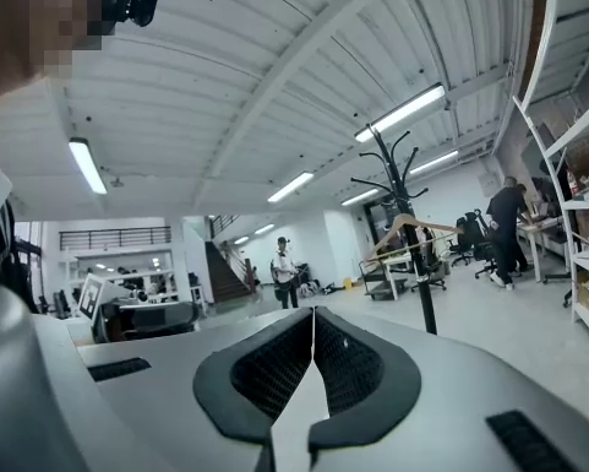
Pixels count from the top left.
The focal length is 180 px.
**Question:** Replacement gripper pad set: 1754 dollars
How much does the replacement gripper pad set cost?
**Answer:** The replacement gripper pad set costs 1754 dollars.

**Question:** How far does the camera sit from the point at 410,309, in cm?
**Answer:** 242 cm.

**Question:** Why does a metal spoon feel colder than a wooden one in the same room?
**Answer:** Metal conducts heat away from your hand faster than wood does, so it feels colder.

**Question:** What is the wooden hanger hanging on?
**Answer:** It is on the black coat stand.

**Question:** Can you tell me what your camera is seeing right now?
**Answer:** I see a bright, white-ceilinged workspace with a black coat stand, a few people, office chairs, desks and a staircase, with gripper jaws in the foreground.

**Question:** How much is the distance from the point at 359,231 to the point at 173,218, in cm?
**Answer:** 491 cm.

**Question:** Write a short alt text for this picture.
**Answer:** Wide-angle view past a gripper into a busy open workshop or office.

